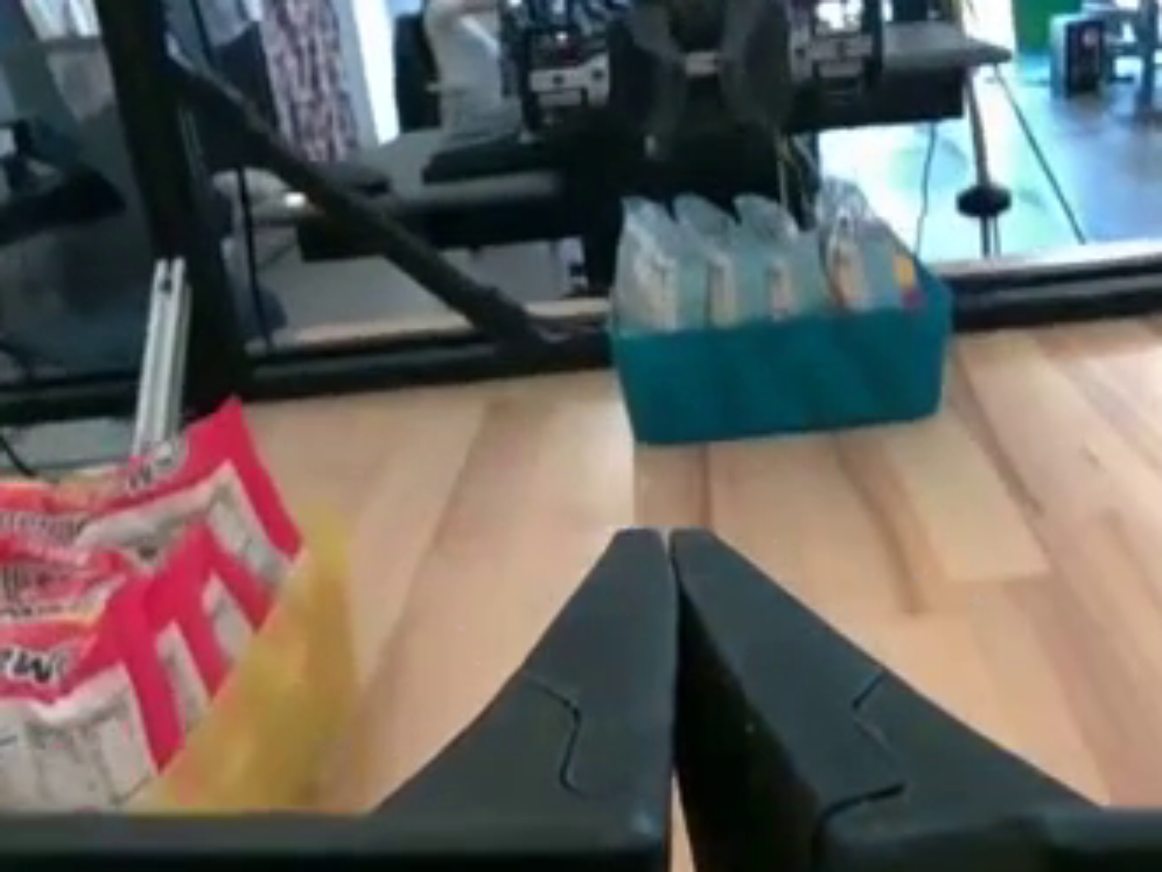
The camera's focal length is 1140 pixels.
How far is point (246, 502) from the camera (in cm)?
37.7
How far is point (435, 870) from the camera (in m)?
0.034
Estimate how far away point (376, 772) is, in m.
0.382
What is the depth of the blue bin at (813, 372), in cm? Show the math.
Actual span: about 17.3 cm
Edge pixels: (624, 401), (948, 341)
Span in the image = sqrt((948 - 624)^2 + (401 - 341)^2) = 330 px
Distance from the camera = focal length * actual span / span in the image = 1140 * 17.3 / 330 = 59.8 cm
